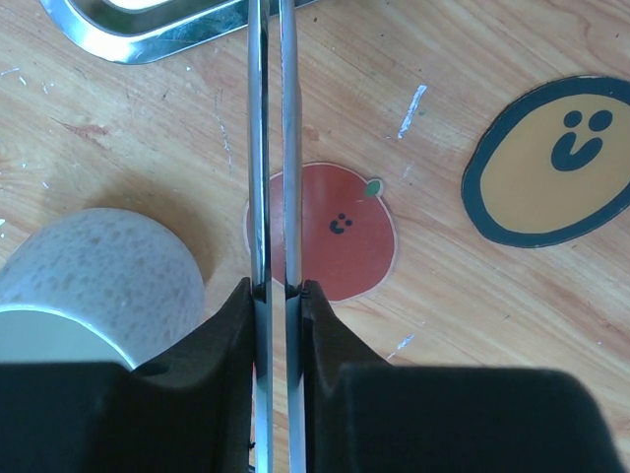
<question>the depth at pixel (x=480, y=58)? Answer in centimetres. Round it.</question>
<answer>18</answer>
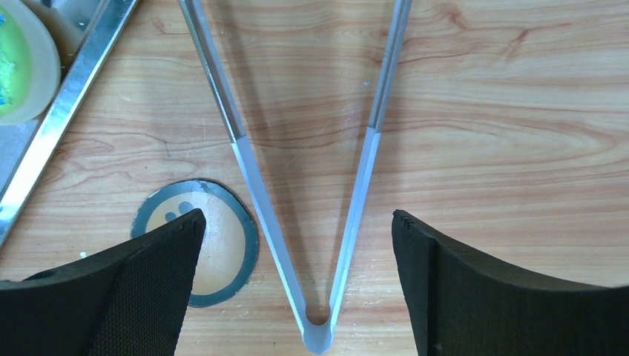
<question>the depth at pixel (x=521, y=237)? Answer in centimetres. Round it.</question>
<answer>21</answer>
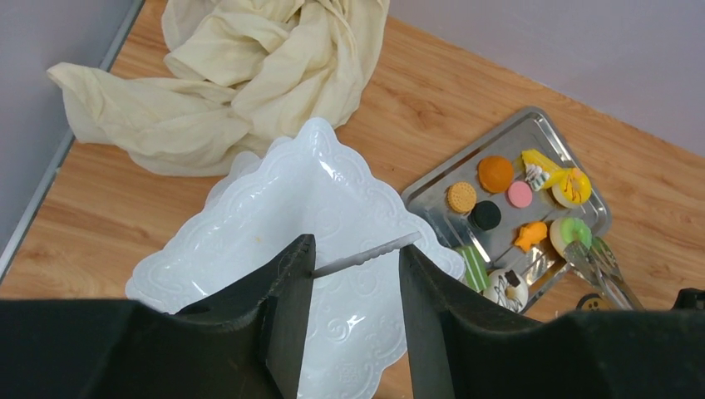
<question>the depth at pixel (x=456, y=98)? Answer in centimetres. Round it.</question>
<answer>60</answer>
